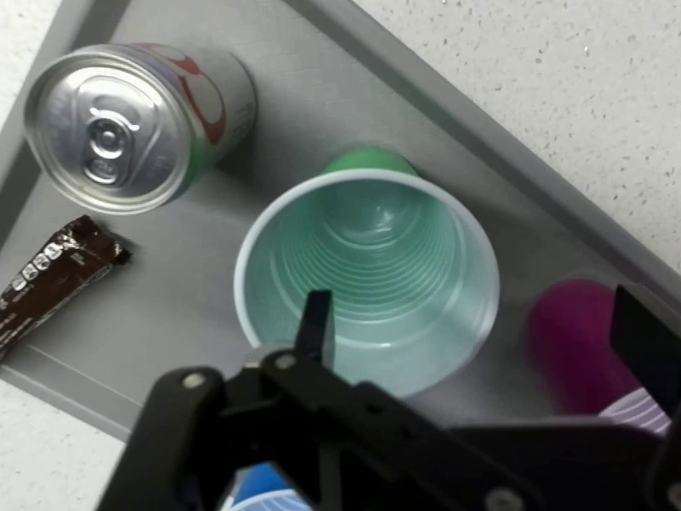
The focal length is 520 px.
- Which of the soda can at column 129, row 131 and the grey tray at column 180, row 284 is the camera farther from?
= grey tray
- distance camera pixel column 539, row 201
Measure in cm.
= 28.5
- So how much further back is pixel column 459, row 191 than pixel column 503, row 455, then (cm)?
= 20.0
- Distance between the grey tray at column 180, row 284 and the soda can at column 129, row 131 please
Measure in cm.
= 15.9
